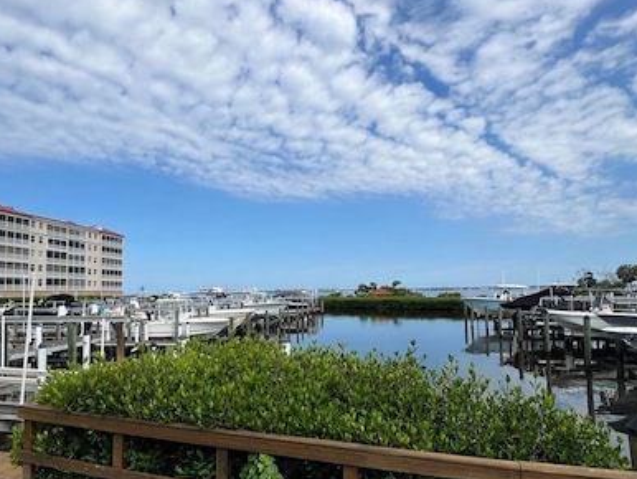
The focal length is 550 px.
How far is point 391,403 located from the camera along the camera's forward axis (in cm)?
379

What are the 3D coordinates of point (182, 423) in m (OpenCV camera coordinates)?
(-0.99, 1.35, 3.87)

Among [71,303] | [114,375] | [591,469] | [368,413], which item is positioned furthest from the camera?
[71,303]

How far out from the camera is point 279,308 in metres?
41.9

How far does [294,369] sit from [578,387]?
725 inches

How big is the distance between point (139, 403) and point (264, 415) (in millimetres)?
1078

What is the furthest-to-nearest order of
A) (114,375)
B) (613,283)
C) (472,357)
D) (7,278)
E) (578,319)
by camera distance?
(7,278) → (613,283) → (472,357) → (578,319) → (114,375)

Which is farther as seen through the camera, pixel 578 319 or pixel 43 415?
pixel 578 319

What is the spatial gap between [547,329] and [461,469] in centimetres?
2403

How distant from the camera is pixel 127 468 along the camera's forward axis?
4169 mm

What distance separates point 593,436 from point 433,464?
1241 millimetres

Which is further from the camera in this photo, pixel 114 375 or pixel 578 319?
pixel 578 319

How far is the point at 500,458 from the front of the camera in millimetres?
3472

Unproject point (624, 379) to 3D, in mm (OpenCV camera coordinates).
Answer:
(11227, 5197, 20159)

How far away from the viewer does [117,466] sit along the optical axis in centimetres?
410

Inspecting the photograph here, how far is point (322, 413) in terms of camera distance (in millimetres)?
3615

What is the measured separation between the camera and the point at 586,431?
362 centimetres

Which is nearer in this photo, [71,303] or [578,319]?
[578,319]

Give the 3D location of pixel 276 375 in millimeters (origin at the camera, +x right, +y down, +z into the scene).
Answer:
(-332, 1077, 4204)

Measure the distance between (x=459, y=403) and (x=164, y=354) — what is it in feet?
8.84

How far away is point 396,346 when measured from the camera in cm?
3199

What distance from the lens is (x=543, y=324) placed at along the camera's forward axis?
27462 millimetres

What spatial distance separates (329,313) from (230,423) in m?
66.4
